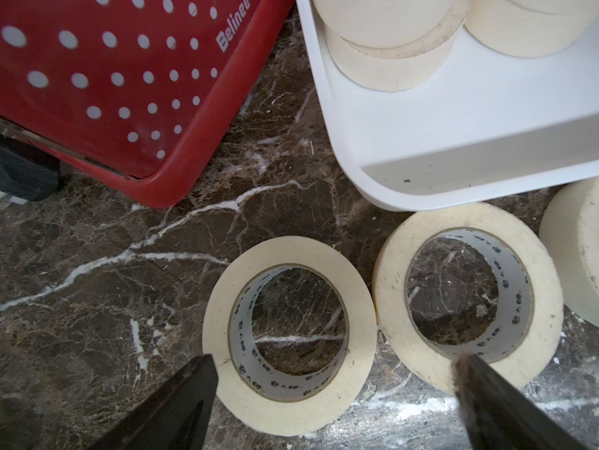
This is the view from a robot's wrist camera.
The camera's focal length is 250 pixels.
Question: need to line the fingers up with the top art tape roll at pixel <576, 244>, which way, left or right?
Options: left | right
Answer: right

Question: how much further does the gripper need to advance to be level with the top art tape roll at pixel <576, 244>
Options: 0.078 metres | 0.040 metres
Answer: 0.078 metres

